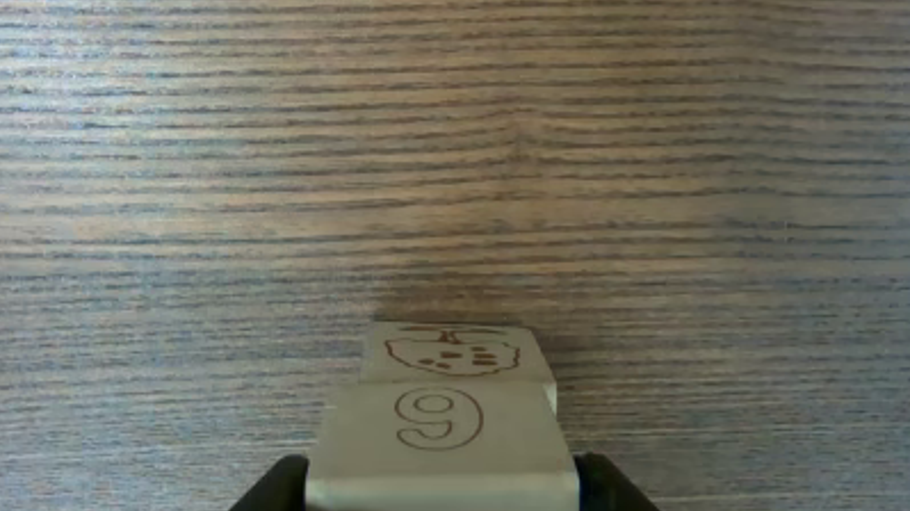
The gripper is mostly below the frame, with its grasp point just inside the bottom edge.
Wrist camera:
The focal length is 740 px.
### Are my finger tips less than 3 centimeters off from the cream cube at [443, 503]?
Yes.

